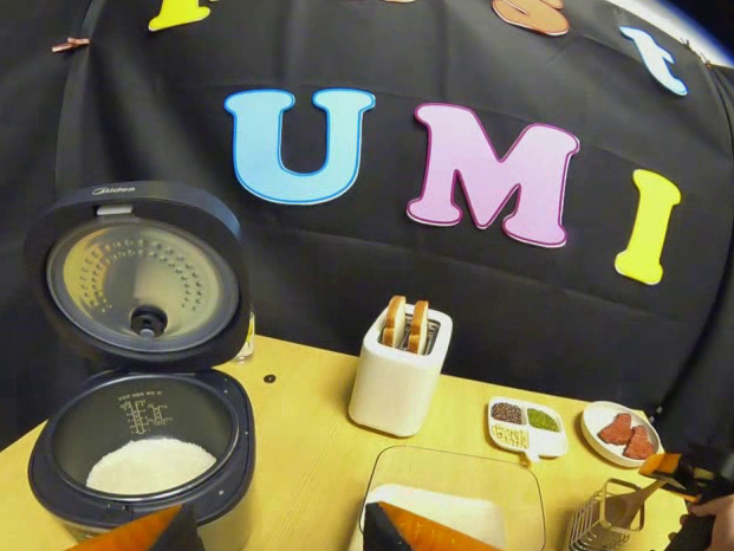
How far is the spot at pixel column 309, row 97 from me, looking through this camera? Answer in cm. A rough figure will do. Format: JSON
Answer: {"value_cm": 77}
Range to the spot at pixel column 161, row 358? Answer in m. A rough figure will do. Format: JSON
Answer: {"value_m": 0.38}
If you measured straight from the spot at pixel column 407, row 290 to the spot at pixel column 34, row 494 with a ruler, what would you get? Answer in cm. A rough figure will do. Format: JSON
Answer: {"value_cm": 77}
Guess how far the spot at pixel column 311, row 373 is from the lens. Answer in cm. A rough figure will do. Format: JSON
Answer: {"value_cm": 72}
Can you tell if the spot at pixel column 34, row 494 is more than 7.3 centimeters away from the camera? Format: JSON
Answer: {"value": true}
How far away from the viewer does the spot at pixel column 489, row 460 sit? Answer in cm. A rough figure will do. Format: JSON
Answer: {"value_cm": 51}
